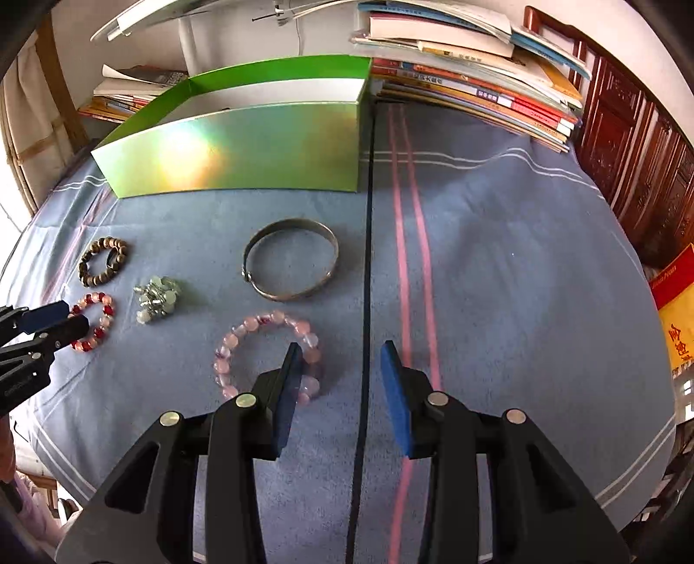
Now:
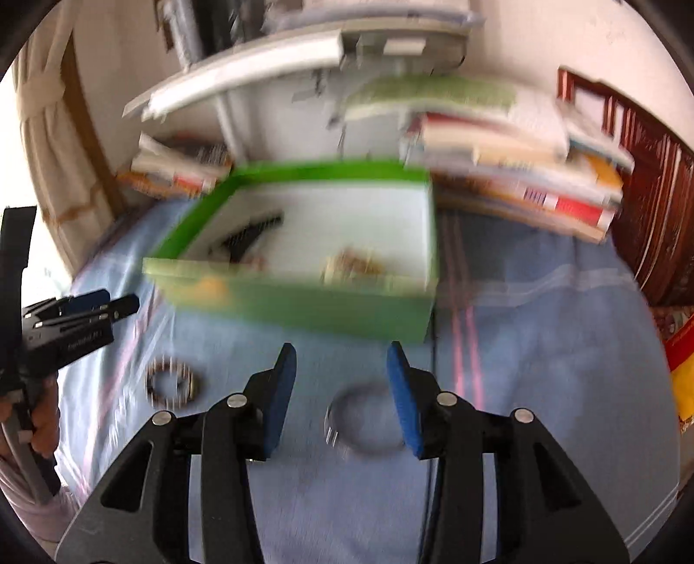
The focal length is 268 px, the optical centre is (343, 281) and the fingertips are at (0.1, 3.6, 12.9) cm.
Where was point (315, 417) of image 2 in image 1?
[233, 260]
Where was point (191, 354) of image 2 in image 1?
[125, 231]
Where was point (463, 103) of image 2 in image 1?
[408, 2]
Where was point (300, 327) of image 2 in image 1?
[233, 187]
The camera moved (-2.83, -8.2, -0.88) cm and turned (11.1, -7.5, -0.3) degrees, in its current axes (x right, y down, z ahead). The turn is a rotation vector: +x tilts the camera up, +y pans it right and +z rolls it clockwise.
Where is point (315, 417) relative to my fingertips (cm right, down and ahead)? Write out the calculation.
In image 1: (233, 260)
Lens distortion: too large to triangulate
Depth: about 17.8 cm
Right of the camera: about -2.0 cm
Down from the camera: about 10.0 cm
Offset = (right, down, depth) - fingertips = (-2.0, 10.0, 17.8) - (0.1, 3.6, 12.9) = (-2.1, 6.4, 4.9) cm
Between the fingers? no
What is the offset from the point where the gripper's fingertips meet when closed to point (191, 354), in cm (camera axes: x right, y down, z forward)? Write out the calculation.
In image 1: (125, 231)
Lens distortion: too large to triangulate
Depth: about 22.5 cm
Right of the camera: about -14.8 cm
Down from the camera: about 7.1 cm
Offset = (right, down, depth) - fingertips = (-14.8, 7.1, 22.5) - (0.1, 3.6, 12.9) = (-14.9, 3.5, 9.6) cm
Between the fingers? no
